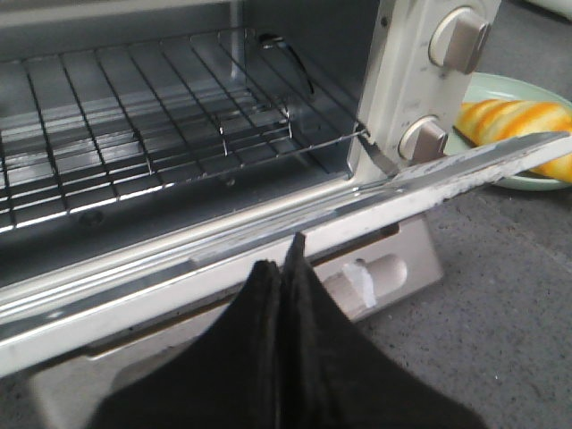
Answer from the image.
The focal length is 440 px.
Distance of the spot at (334, 377) relative to the spot at (222, 144) in centimeters? Number only.
32.5

Can you tell how much farther the camera is from the spot at (177, 240) than from the spot at (334, 377) in centimeters? Number only.
21.0

The spot at (446, 325) is how far from the spot at (33, 281) in centimeters? Number only.
25.1

Estimate, in the real 3D scene, the distance from the spot at (229, 367) to the spot at (27, 231). (Unit: centimeters) Number only.
27.7

Depth of the spot at (446, 325) minus depth of the spot at (33, 281) in centimeters? Number only.
4.5

Who's closer to the camera, the spot at (222, 144) or the spot at (229, 367)?
spot at (229, 367)

What distance separates the spot at (27, 231) from the camera in centimeters? Number only.
29.1

